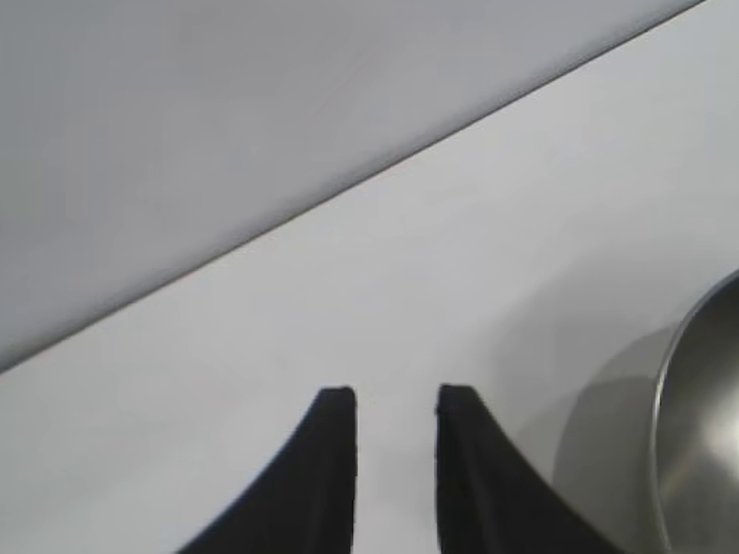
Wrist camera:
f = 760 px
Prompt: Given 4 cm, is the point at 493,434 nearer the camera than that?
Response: No

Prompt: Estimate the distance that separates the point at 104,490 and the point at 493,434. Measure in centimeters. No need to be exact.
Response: That's roughly 27 cm.

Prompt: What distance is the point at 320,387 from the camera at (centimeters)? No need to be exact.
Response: About 36 cm from the camera.

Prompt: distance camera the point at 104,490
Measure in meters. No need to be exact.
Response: Maybe 0.33 m.

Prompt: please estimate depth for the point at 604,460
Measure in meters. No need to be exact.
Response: It's about 0.34 m away.

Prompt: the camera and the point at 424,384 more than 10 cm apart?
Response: Yes

